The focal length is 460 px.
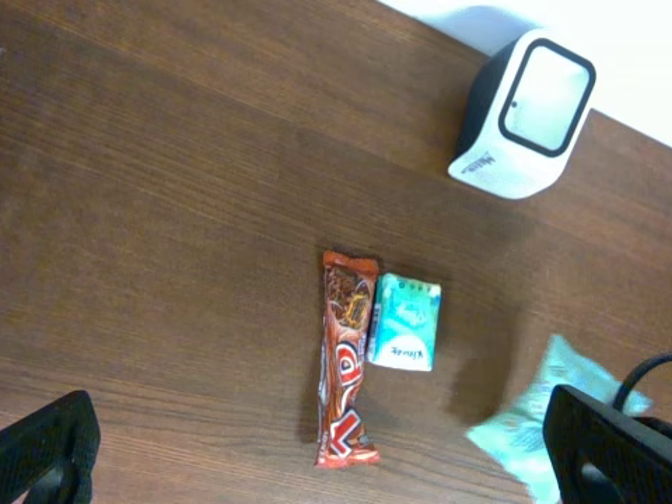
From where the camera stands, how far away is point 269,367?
1.223ft

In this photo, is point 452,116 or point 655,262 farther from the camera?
point 655,262

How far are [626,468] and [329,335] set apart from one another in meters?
0.304

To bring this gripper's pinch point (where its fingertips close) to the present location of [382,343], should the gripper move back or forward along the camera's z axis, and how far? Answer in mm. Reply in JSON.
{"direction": "forward", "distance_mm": 279}

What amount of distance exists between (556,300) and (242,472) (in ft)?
1.138

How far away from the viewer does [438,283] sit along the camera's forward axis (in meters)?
0.432

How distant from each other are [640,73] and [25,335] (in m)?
0.586

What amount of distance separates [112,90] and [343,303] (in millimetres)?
252

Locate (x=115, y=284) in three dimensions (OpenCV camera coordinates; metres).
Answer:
(-0.169, 0.025, 0.342)

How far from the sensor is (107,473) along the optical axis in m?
0.327

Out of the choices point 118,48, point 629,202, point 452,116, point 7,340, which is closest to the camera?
point 7,340

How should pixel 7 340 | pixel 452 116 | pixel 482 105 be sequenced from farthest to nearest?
1. pixel 452 116
2. pixel 482 105
3. pixel 7 340

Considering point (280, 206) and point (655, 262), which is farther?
point (655, 262)

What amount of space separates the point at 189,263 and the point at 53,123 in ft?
0.483

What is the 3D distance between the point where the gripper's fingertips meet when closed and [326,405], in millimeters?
283

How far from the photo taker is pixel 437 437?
41.5 cm

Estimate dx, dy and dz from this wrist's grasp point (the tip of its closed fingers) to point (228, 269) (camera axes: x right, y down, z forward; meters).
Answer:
(-0.085, -0.020, 0.276)

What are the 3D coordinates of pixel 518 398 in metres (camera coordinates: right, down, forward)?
(0.178, 0.143, 0.447)

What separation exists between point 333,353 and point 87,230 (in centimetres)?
21.3

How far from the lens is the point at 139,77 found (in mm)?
363

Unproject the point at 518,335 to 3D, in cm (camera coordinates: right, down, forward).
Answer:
(18.1, 8.3, 45.4)

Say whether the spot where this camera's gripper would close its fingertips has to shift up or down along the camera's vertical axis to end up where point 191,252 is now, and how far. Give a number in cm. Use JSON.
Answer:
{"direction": "up", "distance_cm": 3.3}

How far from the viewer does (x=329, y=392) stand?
36.1 cm

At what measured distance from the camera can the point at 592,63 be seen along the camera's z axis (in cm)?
39.4

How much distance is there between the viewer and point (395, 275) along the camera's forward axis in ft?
1.261

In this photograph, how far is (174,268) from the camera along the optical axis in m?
0.357

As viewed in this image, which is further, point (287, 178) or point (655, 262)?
point (655, 262)
